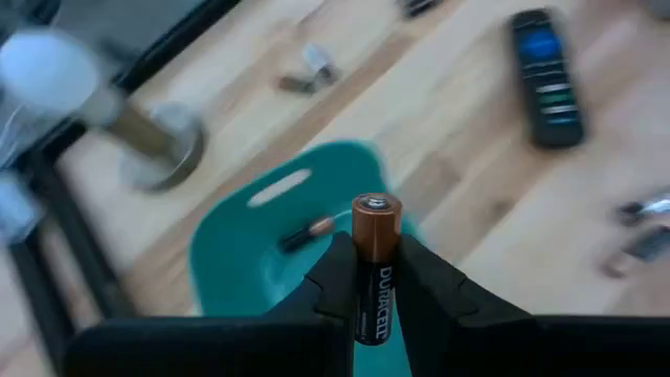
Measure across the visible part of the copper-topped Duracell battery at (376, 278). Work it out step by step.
Real size ≈ 4.6 cm
Edge pixels: (376, 194), (376, 344)
Size in the image = 344 − 194 = 150 px
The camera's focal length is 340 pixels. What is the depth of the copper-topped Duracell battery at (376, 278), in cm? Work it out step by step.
Distance from the camera = focal length × real size / size in the image = 340 × 4.6 / 150 = 10.4 cm
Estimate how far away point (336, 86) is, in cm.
34.7
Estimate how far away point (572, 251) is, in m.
0.250
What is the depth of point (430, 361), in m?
0.063
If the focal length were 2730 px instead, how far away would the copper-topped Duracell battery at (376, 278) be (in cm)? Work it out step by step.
Distance from the camera = focal length × real size / size in the image = 2730 × 4.6 / 150 = 83.7 cm
